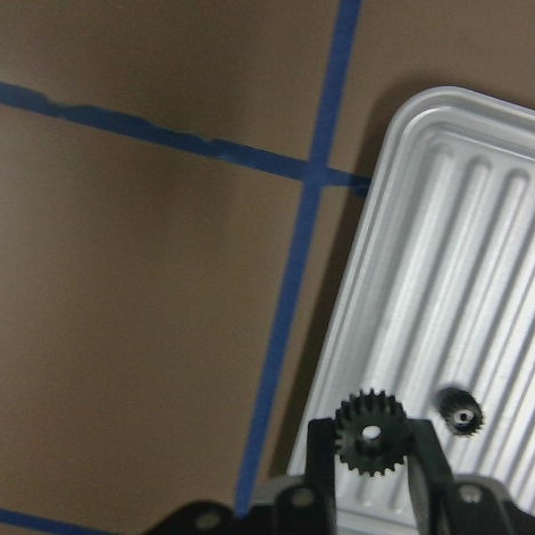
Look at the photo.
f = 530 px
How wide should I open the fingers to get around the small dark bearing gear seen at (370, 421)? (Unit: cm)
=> Around 2.0 cm.
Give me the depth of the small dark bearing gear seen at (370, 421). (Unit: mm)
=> Around 146 mm.
